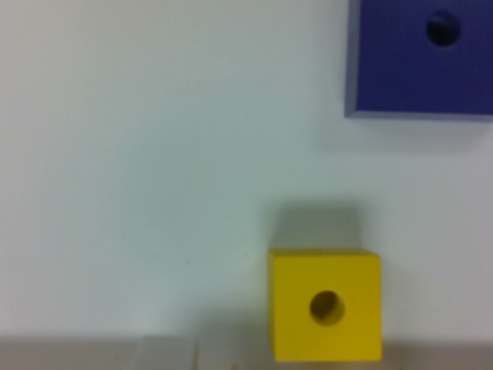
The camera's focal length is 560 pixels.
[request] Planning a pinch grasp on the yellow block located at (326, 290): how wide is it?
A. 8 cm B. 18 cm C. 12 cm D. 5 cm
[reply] D. 5 cm
